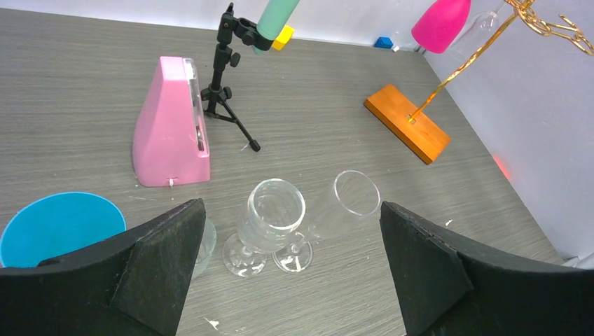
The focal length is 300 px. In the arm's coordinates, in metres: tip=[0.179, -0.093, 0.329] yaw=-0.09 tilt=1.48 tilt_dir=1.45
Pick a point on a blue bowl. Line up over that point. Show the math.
Blue bowl: at (68, 220)
Spot straight below the gripper: (213, 312)
Error right in the image ≈ -0.158 m
Error up in the image ≈ 0.051 m
Image right, in the arm's axes = (cos(yaw), sin(yaw)) = (cos(-0.09), sin(-0.09)) = (0.996, -0.090)
Image up, in the arm's axes = (-sin(yaw), cos(yaw)) = (0.090, 0.996)
Move = error right × image right + error up × image up = -0.158 × (0.996, -0.090) + 0.051 × (0.090, 0.996) = (-0.153, 0.065) m
New position = tip + move = (0.179, -0.093) + (-0.153, 0.065) = (0.026, -0.028) m
Length of the move = √((-0.153)² + 0.065²) = 0.166 m
Already lined up (within 0.02 m)? 0.166 ≥ 0.02, so no
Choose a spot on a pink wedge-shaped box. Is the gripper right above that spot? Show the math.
Pink wedge-shaped box: at (169, 143)
Spot straight below the gripper: (213, 312)
Error right in the image ≈ -0.096 m
Error up in the image ≈ 0.183 m
Image right, in the arm's axes = (cos(yaw), sin(yaw)) = (cos(-0.09), sin(-0.09)) = (0.996, -0.090)
Image up, in the arm's axes = (-sin(yaw), cos(yaw)) = (0.090, 0.996)
Move = error right × image right + error up × image up = -0.096 × (0.996, -0.090) + 0.183 × (0.090, 0.996) = (-0.079, 0.191) m
New position = tip + move = (0.179, -0.093) + (-0.079, 0.191) = (0.100, 0.098) m
Length of the move = √((-0.079)² + 0.191²) = 0.207 m
Lined up (within 0.02 m)? 0.207 ≥ 0.02, so no
